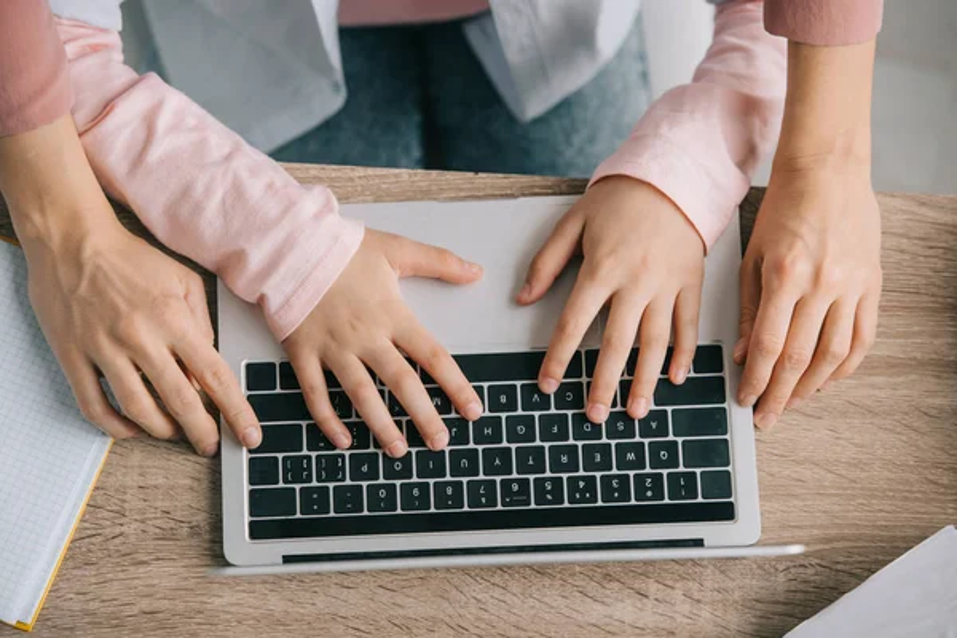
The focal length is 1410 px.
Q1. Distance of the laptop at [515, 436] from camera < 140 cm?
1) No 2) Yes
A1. 2

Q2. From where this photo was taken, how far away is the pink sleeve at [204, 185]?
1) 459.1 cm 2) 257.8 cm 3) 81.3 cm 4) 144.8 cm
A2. 3

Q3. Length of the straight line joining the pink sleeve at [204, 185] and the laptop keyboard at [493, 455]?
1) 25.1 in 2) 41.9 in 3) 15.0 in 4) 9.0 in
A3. 4

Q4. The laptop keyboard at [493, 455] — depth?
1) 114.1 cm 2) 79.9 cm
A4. 2

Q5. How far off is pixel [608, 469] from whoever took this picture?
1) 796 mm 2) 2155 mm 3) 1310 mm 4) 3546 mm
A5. 1

